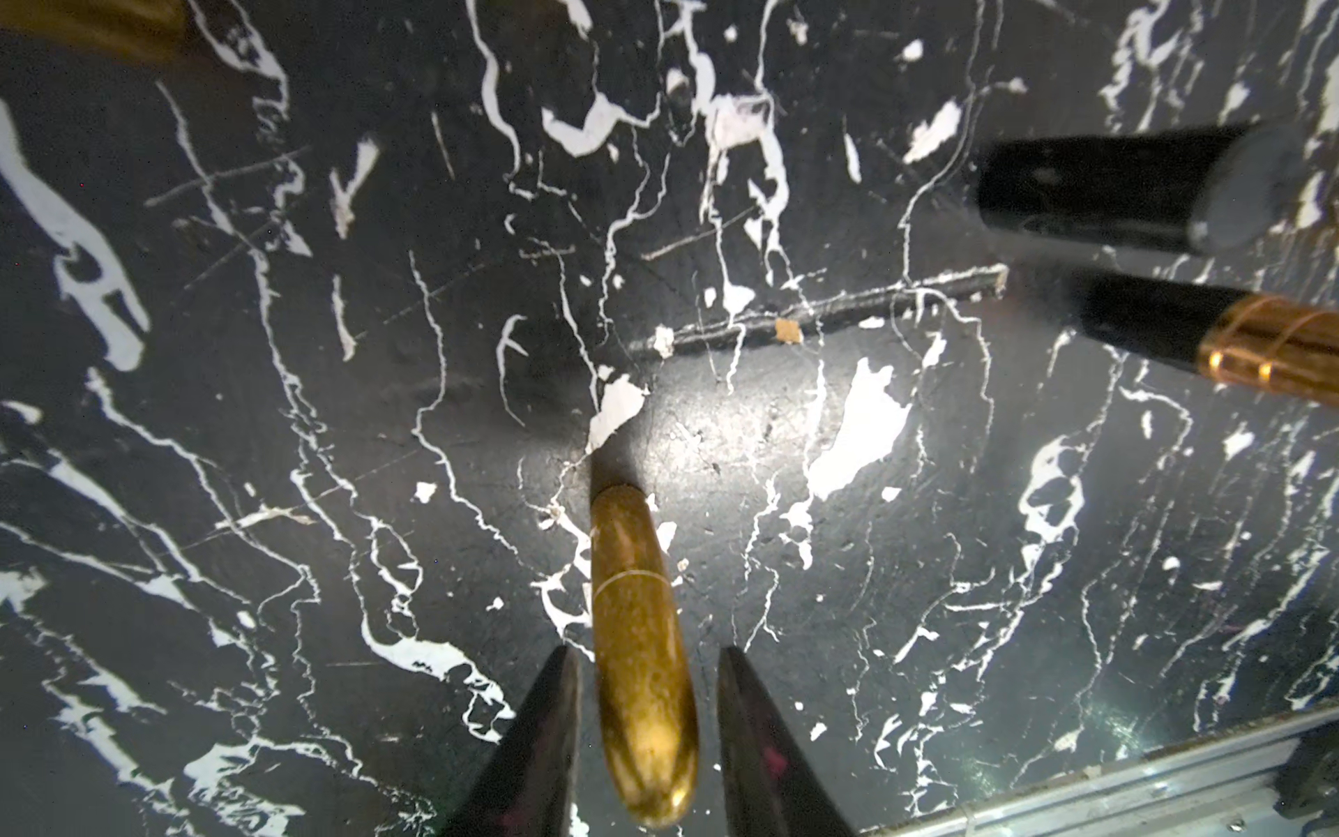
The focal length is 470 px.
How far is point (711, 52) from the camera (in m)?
0.10
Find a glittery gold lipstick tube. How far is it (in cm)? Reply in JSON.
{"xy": [648, 707], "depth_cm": 8.3}
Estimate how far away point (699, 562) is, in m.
0.15
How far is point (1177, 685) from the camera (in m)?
0.22
